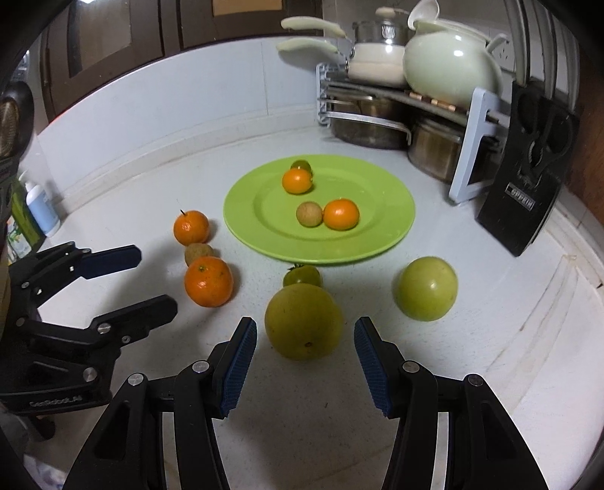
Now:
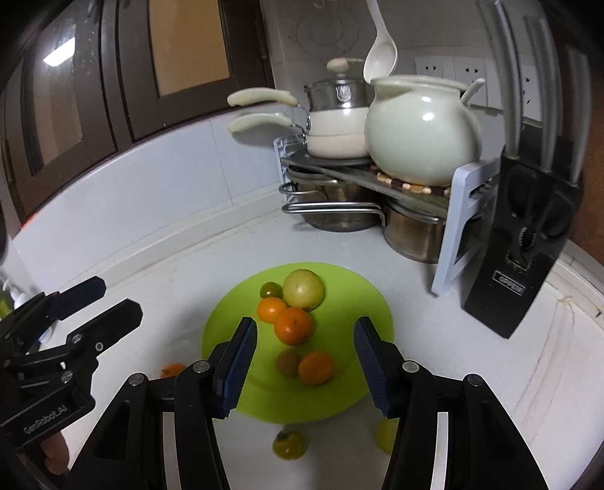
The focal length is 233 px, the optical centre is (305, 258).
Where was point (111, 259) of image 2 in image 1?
[139, 151]
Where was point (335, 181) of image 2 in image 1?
[370, 98]
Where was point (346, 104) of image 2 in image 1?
[389, 40]
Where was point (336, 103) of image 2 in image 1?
[380, 38]
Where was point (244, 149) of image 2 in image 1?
[288, 68]
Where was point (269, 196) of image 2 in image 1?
[304, 113]
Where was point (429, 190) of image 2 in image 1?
[453, 108]
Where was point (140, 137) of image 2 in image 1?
[189, 46]
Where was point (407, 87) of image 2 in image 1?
[443, 27]
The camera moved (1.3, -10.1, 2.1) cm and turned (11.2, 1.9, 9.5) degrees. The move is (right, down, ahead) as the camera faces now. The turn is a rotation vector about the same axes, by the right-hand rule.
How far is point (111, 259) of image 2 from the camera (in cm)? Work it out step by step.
Same point in image 1: (139, 151)
Lens distortion: too large to triangulate
Depth: about 38.6 cm
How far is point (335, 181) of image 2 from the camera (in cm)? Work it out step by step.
Same point in image 1: (370, 98)
Lens distortion: too large to triangulate
Depth: about 35.4 cm
